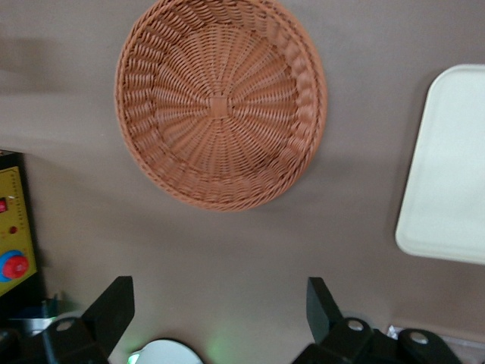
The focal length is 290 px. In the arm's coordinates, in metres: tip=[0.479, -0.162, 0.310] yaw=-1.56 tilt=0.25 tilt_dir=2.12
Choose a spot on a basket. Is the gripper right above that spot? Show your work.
Basket: pixel (220, 102)
Where the gripper would land: (275, 167)
Error right in the picture ≈ -0.083 m
Error up in the picture ≈ 0.090 m
Picture right, in the arm's axes = (cos(yaw), sin(yaw)) = (cos(-1.56), sin(-1.56)) = (0.011, -1.000)
Picture up, in the arm's axes = (-sin(yaw), cos(yaw)) = (1.000, 0.011)
Move = error right × picture right + error up × picture up = -0.083 × (0.011, -1.000) + 0.090 × (1.000, 0.011) = (0.089, 0.084) m
Goal = tip + move = (0.479, -0.162) + (0.089, 0.084) = (0.568, -0.078) m
Length of the move = √(0.089² + 0.084²) = 0.122 m
Lined up (within 0.02 m)? 0.122 ≥ 0.02, so no
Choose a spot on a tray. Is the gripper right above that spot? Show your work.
Tray: pixel (446, 174)
Where the gripper would land: (275, 167)
Error right in the picture ≈ 0.236 m
Error up in the picture ≈ -0.010 m
Picture right, in the arm's axes = (cos(yaw), sin(yaw)) = (cos(-1.56), sin(-1.56)) = (0.011, -1.000)
Picture up, in the arm's axes = (-sin(yaw), cos(yaw)) = (1.000, 0.011)
Move = error right × picture right + error up × picture up = 0.236 × (0.011, -1.000) + (-0.010) × (1.000, 0.011) = (-0.007, -0.236) m
Goal = tip + move = (0.479, -0.162) + (-0.007, -0.236) = (0.472, -0.398) m
Length of the move = √((-0.007)² + (-0.236)²) = 0.236 m
Lined up (within 0.02 m)? 0.236 ≥ 0.02, so no
